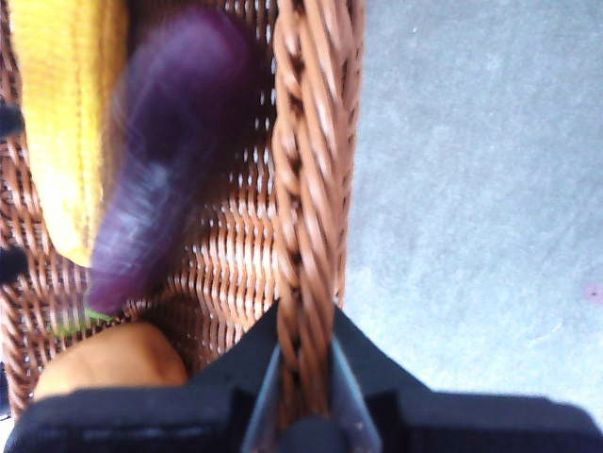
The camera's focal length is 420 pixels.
am i right that the tan potato at (x=113, y=362) is further from camera than the blurred dark purple vegetable at (x=165, y=160)
A) Yes
B) No
Answer: A)
What's the camera's distance to the point at (x=365, y=291)?
A) 15.0 cm
B) 62.5 cm
C) 30.6 cm
Answer: C)
What's the range from the camera to the point at (x=253, y=184)?
A) 23.7 cm
B) 16.8 cm
C) 47.0 cm
D) 33.3 cm
Answer: B)
I'd like the distance from the camera to the point at (x=259, y=299).
A) 11.7 cm
B) 17.2 cm
C) 5.3 cm
D) 7.9 cm
Answer: B)
